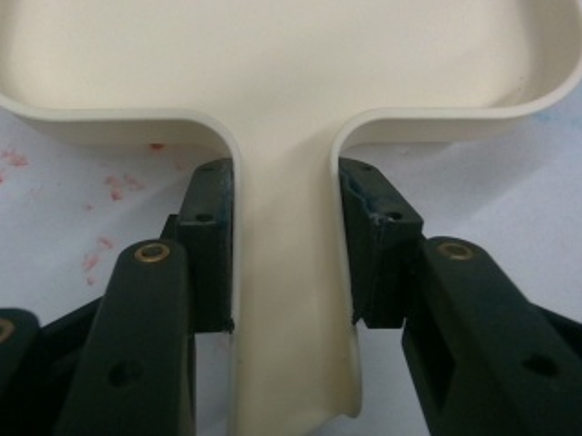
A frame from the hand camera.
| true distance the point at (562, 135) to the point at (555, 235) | 3.6 cm |
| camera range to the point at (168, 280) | 6.4 cm |
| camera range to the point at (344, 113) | 11.5 cm |
